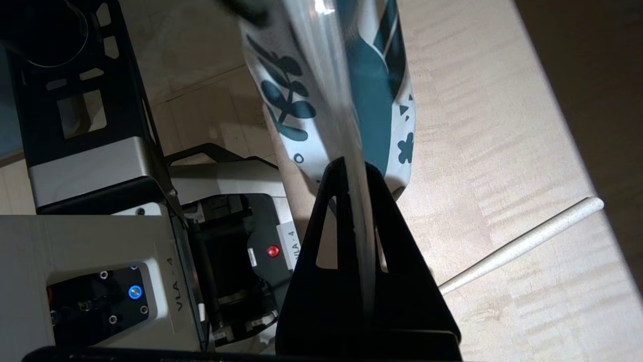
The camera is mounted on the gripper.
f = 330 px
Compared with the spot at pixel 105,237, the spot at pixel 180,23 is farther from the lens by 84.5 centimetres.
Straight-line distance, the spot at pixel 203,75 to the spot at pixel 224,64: 7.9 centimetres.
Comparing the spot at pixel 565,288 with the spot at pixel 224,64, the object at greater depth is the spot at pixel 224,64.
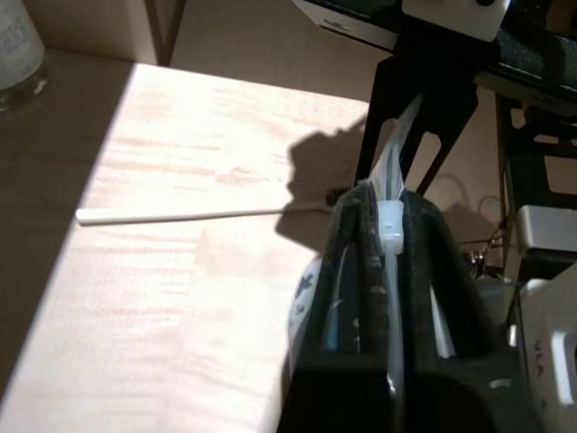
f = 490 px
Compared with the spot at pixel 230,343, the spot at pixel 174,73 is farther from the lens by 9.4 centimetres.
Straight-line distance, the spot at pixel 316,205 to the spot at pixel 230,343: 10.6 centimetres.
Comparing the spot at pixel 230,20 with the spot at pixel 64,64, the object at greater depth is the spot at pixel 230,20.
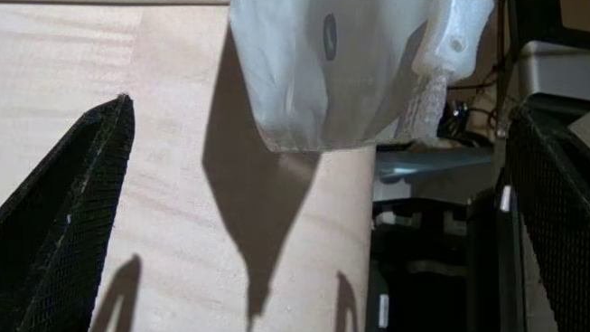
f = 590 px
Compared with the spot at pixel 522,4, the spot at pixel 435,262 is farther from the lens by 34.2 centimetres.
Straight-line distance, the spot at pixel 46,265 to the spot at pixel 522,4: 53.6 centimetres.
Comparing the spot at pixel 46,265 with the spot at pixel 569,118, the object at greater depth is the spot at pixel 569,118.
